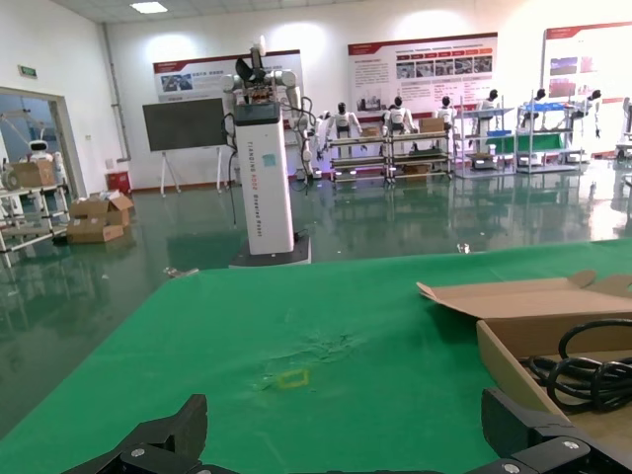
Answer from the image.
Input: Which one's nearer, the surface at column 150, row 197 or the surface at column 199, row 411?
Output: The surface at column 199, row 411.
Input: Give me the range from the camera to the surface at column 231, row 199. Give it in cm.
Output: 566 centimeters.
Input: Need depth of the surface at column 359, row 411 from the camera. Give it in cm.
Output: 44 centimeters.
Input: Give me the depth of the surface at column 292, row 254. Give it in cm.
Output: 303 centimeters.
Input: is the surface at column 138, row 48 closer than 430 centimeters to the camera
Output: No.
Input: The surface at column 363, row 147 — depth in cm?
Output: 615 centimeters.
